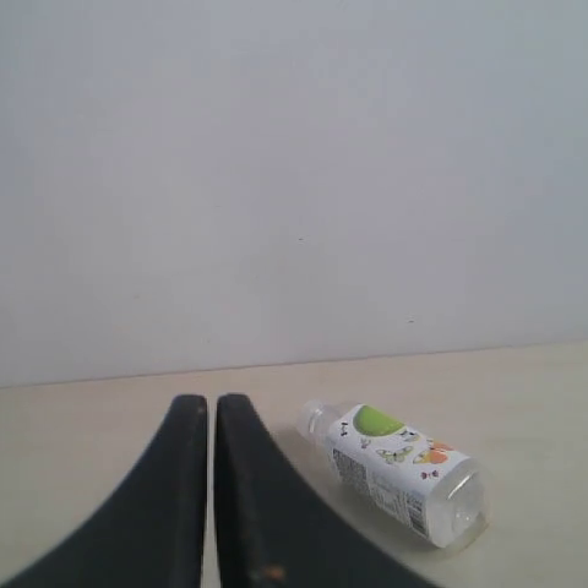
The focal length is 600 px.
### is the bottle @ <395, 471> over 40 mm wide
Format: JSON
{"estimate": true}

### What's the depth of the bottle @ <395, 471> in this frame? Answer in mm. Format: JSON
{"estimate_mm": 474}

